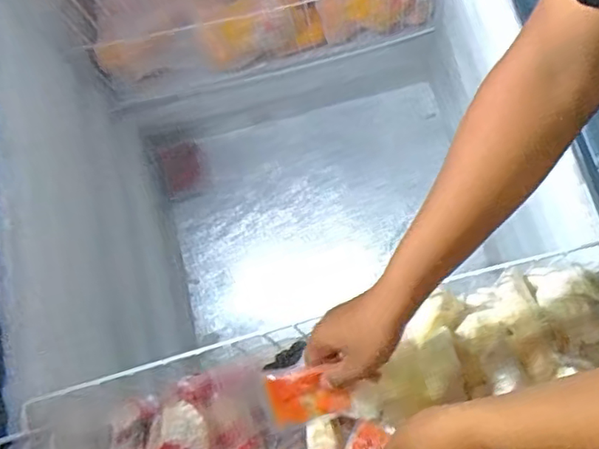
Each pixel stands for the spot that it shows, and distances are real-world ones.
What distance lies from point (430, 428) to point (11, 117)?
3.383 ft

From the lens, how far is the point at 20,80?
1.122m

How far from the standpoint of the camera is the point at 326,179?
1.423 m

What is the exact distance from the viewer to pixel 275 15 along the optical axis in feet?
3.457

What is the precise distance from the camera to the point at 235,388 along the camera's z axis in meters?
0.758

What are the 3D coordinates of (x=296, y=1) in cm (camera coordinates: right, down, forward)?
(-0.3, -42.4, 104.4)

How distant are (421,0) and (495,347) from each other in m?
0.789

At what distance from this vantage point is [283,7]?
1034 mm

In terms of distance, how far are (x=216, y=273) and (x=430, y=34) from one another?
0.765 metres

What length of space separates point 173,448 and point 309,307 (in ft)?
2.220

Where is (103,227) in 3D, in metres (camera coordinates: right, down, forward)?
(-0.451, 0.001, 1.416)

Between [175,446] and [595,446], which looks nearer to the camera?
[595,446]

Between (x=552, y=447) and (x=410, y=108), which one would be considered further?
(x=410, y=108)

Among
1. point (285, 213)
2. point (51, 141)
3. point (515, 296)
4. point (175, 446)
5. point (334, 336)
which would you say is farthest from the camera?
point (285, 213)

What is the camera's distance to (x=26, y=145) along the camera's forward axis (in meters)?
1.230

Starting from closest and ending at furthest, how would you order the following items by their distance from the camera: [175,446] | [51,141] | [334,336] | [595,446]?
[595,446], [334,336], [175,446], [51,141]

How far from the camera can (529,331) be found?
0.607 m

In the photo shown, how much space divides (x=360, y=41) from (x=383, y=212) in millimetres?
419

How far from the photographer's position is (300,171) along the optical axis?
1.444 m

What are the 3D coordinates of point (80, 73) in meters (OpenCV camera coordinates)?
(-0.420, -0.300, 1.167)

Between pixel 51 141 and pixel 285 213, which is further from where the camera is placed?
pixel 285 213

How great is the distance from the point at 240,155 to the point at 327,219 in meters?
0.294

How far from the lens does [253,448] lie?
0.712 metres
